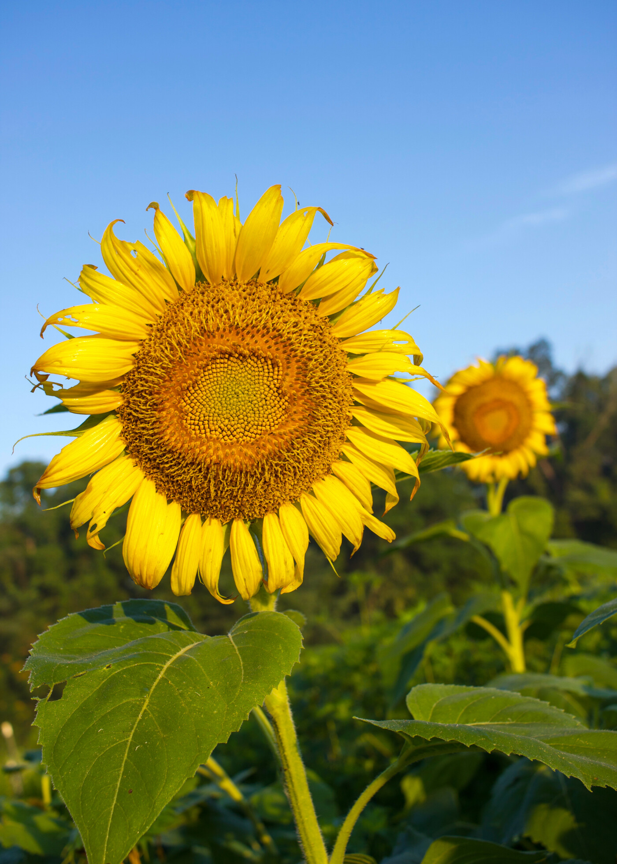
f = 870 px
[INFO] the yellow petal at (150, 535) width: 2.7 centimetres
[INFO] the yellow center disc at (238, 400) width: 12.0 centimetres
[INFO] the sunflower at (232, 396) width: 20.7 centimetres
[INFO] approx. length of the yellow petal at (150, 535): 5.5 centimetres
